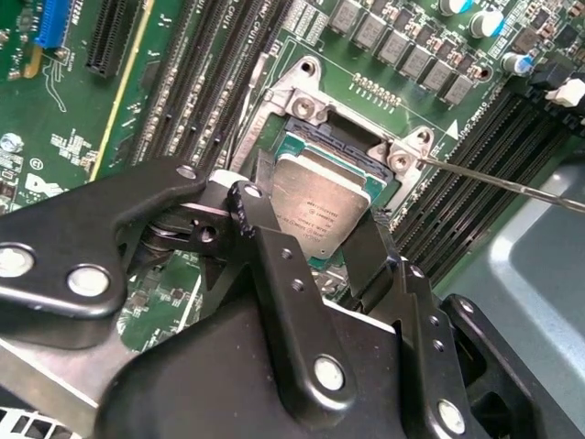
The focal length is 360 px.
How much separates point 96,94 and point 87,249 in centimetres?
9.9

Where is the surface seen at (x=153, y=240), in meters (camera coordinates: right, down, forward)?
(-0.039, 0.006, 0.101)

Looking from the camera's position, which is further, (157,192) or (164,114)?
(164,114)

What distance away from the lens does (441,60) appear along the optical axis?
13.7 cm

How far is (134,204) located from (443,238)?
143 millimetres

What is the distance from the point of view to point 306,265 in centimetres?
8.7

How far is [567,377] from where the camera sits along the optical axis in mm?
125

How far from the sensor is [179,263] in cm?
17.8

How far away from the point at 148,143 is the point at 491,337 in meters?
0.139

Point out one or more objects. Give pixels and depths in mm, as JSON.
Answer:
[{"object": "locking lever", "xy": [511, 185], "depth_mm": 108}]

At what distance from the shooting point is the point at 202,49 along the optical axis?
0.131 m

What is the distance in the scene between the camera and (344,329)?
0.084m

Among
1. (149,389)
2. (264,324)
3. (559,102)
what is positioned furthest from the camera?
(559,102)

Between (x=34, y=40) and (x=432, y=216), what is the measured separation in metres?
0.170

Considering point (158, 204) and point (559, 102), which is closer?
point (158, 204)

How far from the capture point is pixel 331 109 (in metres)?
0.141

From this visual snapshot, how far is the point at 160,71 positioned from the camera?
0.134 metres

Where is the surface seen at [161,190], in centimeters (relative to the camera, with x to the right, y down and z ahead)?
(-3.4, -0.8, 9.3)
